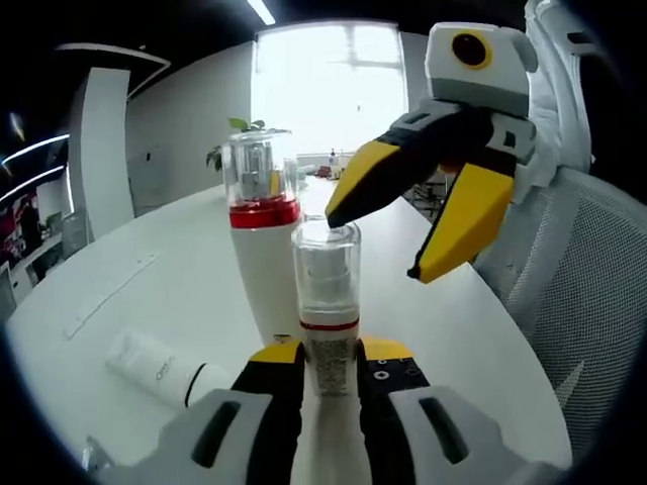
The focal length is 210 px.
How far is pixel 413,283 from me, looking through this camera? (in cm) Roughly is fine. 25 cm.
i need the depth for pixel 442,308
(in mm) 202 mm.
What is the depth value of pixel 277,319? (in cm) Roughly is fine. 13 cm.
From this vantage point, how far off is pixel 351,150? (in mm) 2185 mm.
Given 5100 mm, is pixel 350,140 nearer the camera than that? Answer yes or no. Yes.
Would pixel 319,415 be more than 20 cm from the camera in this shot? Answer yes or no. No.
